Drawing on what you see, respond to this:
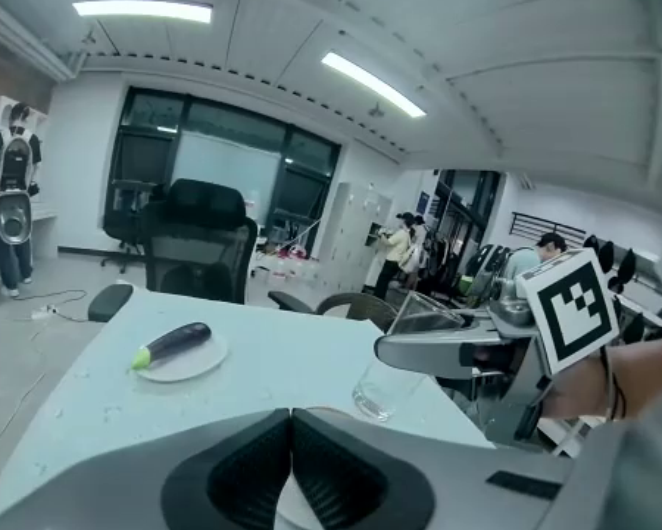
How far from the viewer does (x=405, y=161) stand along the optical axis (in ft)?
13.766

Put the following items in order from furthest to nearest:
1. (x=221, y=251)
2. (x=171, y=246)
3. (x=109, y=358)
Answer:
(x=221, y=251)
(x=171, y=246)
(x=109, y=358)

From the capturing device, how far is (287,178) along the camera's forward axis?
3.684 m

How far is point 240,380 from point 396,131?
415.6cm

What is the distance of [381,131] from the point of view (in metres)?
3.644

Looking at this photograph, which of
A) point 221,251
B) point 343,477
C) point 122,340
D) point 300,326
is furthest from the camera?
point 221,251

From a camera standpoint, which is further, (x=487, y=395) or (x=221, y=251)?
(x=221, y=251)

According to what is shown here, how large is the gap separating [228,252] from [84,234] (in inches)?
122.37

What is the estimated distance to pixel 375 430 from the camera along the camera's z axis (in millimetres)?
73

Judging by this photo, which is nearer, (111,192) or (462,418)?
(462,418)

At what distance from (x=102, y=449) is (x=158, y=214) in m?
0.856

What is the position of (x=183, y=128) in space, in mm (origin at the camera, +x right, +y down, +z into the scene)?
(-2101, -2159, 2703)

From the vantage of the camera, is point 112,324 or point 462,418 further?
point 462,418

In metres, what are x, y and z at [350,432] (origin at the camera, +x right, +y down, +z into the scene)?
(0.010, 0.063, 0.072)

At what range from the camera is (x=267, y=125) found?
331.4cm

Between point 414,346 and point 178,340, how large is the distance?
33.8 centimetres

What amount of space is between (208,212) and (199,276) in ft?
0.894

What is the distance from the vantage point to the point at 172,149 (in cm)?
268.5

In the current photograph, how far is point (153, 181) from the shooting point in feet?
8.734

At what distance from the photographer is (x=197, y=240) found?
824 mm

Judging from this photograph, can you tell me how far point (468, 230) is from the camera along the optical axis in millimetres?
5694

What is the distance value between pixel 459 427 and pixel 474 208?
659.5cm

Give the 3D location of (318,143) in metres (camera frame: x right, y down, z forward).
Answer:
(-0.164, -2.153, 3.793)
